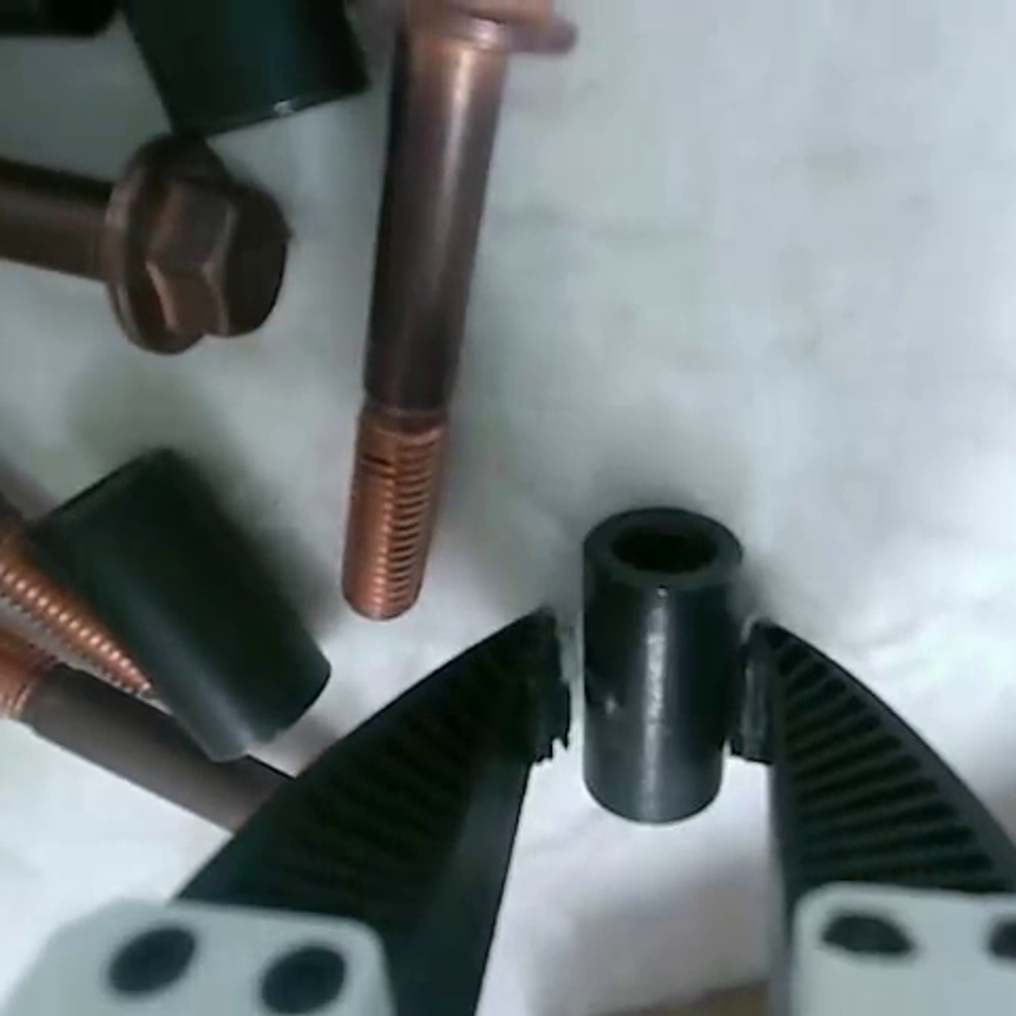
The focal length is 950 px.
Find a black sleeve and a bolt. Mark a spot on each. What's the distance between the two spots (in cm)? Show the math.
Black sleeve: pixel (659, 638), depth ≈ 10.9 cm
Bolt: pixel (415, 318), depth ≈ 9.9 cm
Difference across the image ≈ 4.3 cm
Depth difference = 10.9 - 9.9 = 1.0 cm
Straight-line distance = √(difference across the image² + depth difference²) = √(4.3² + 1.0²) = 4.4 cm
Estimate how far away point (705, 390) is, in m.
0.107
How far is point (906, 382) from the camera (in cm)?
10.6
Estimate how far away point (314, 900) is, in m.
0.084
